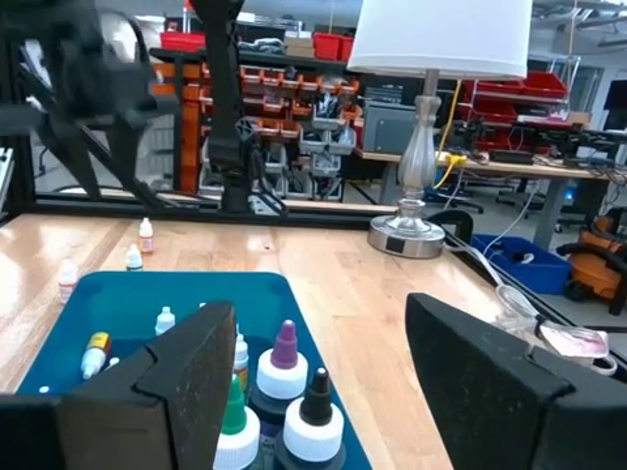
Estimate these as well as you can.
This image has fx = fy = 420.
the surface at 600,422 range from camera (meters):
0.053
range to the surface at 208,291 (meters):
0.396
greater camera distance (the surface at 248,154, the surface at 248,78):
surface at 248,78
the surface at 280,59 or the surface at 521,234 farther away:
surface at 521,234
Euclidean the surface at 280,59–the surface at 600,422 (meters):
2.239
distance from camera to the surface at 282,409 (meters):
0.221
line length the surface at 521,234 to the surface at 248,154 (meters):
3.114
